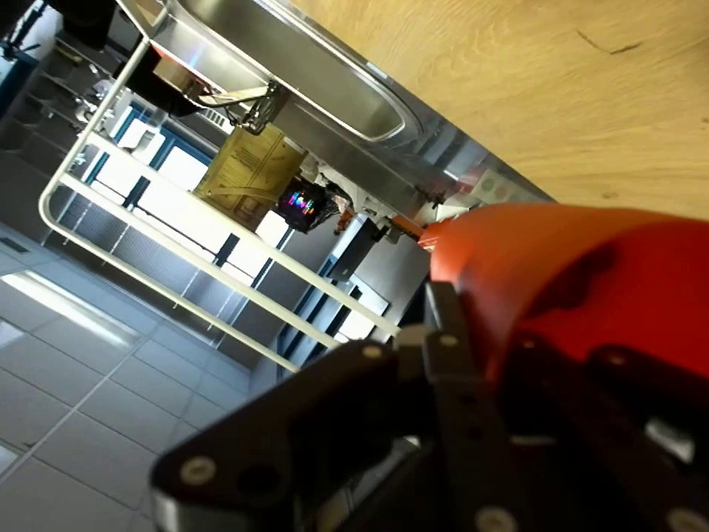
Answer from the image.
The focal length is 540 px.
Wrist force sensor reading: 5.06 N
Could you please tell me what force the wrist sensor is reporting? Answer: The wrist force sensor is reporting 5.06 N.
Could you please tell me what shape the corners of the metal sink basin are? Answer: Rounded
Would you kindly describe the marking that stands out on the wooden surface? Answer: There is a short, dark, thin mark on the light wood-grain surface.
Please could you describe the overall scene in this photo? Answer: The view is tilted and shows an indoor room with a light wooden surface, a metal sink, a white rack and bright windows in the background. A black gripper is in the foreground next to a reddish-orange, rounded object. A tiled ceiling with a lit panel appears at the lower left.
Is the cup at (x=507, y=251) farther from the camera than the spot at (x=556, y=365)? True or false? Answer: true
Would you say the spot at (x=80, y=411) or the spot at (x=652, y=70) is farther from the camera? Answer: the spot at (x=80, y=411)
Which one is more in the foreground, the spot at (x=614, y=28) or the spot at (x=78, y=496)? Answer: the spot at (x=614, y=28)
